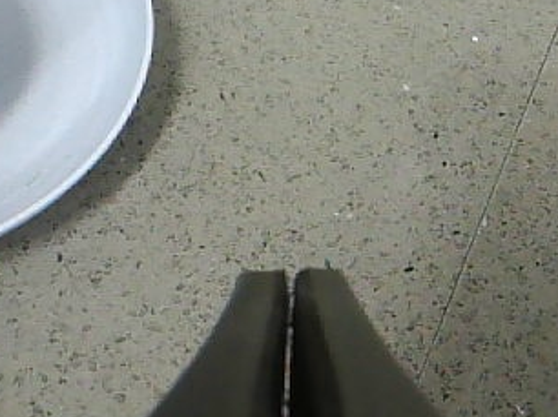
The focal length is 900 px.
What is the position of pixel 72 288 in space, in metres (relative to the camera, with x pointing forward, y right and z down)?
(0.319, -0.071, 0.028)

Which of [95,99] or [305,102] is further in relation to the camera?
[305,102]

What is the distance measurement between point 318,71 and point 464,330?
128mm

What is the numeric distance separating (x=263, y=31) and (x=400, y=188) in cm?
9.5

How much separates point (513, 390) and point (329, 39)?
17.1 centimetres

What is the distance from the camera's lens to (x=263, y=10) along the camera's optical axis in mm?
406

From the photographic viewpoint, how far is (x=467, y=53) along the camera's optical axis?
41.9 centimetres

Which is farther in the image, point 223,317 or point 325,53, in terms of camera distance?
point 325,53

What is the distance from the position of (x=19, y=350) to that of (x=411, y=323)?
0.456 ft

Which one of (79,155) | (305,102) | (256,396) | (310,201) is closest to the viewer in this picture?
(256,396)

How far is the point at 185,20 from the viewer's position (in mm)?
392

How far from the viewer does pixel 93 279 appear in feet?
1.06

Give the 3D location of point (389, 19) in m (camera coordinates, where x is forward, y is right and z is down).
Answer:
(0.420, 0.053, -0.090)

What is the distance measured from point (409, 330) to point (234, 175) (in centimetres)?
8.9

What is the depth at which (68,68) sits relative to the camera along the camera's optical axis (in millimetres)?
350

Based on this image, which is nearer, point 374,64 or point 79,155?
point 79,155

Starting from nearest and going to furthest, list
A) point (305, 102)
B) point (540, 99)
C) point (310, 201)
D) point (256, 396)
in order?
point (256, 396) → point (310, 201) → point (305, 102) → point (540, 99)

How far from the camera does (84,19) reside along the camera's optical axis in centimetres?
35.9

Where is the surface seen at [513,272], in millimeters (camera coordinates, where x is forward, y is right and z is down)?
(362, 94, 25)

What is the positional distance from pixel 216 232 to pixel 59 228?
57mm

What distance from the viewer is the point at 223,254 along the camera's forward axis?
13.29 inches

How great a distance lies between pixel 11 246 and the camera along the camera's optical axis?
32.2cm

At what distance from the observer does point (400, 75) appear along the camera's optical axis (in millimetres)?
403
